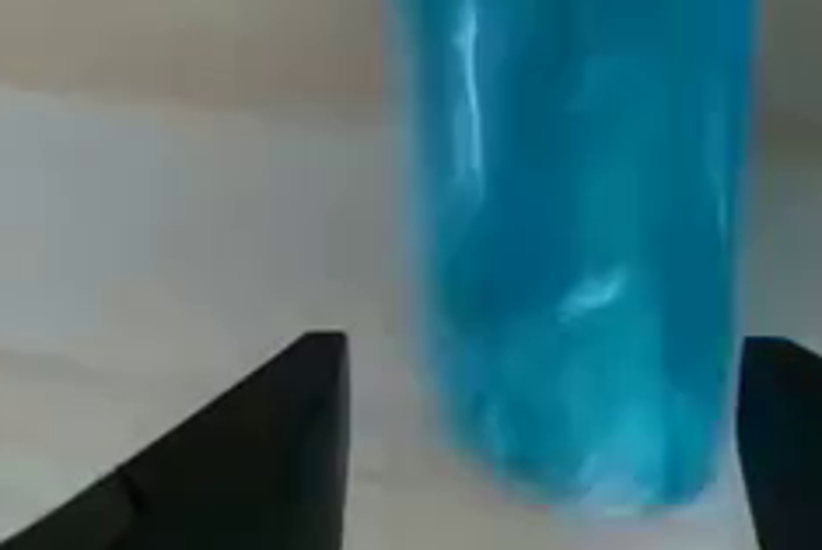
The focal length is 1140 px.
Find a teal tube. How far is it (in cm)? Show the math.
Pixel: (568, 127)
Endpoints: (404, 31), (757, 31)
Size in the image = 757 - 404 = 353 px
Real size: about 3.1 cm
Distance from the camera = focal length * real size / size in the image = 1140 * 3.1 / 353 = 10.0 cm
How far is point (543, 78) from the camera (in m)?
0.10
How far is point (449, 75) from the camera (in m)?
0.10
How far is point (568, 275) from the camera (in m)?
0.10
